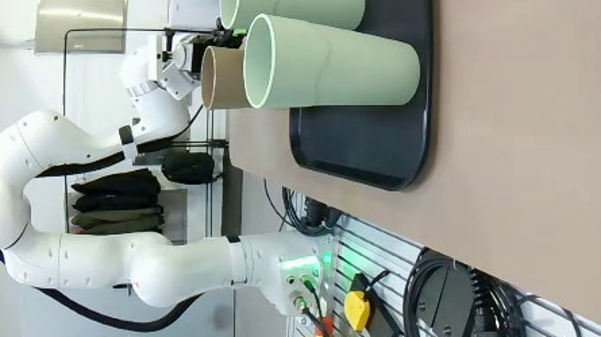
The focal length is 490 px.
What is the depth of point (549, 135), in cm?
31.1
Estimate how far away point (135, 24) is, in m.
4.03
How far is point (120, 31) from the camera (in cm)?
400.2
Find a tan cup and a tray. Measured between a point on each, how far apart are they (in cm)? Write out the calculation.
Tan cup: pixel (222, 81), depth ≈ 59.6 cm
Tray: pixel (372, 144), depth ≈ 55.0 cm
Offset across the image ≈ 19.7 cm
Depth offset = 59.6 - 55.0 = 4.6 cm
Total distance = sqrt(offset across the image^2 + depth offset^2) = sqrt(19.7^2 + 4.6^2) = 20.2 cm
